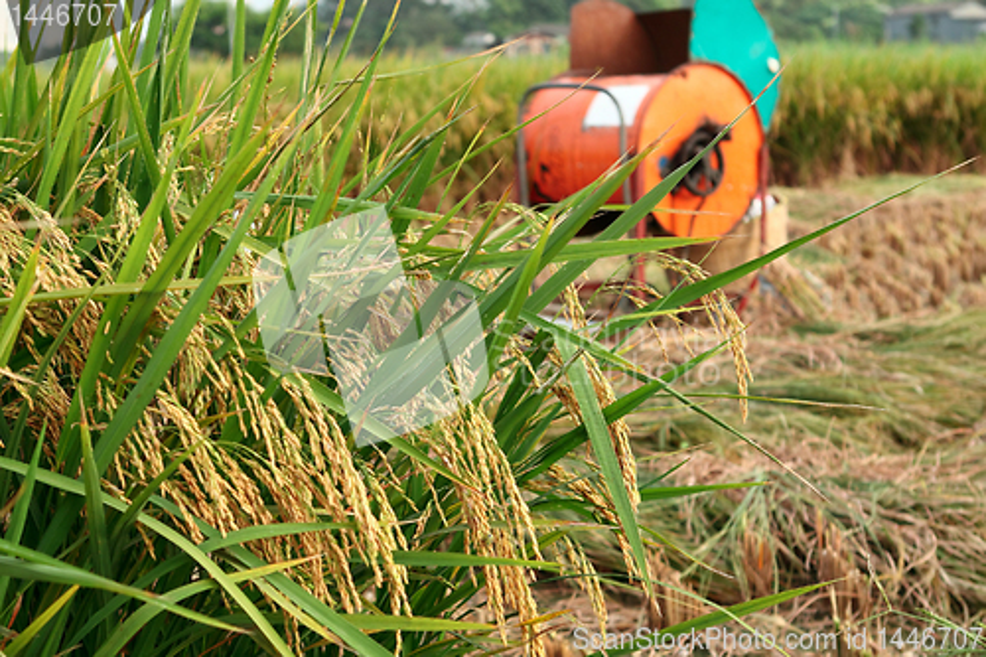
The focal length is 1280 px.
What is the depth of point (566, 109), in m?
4.609
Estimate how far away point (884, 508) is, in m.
3.405
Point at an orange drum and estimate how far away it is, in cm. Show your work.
Location: (639, 127)
Opposite edges: (525, 129), (760, 156)
Size in the image = sqrt((760 - 525)^2 + (156 - 129)^2) = 237 px
Real size ≈ 85.0 cm
Depth = focal length * real size / size in the image = 1280 * 85.0 / 237 = 459.1 cm
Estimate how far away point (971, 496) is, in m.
3.450
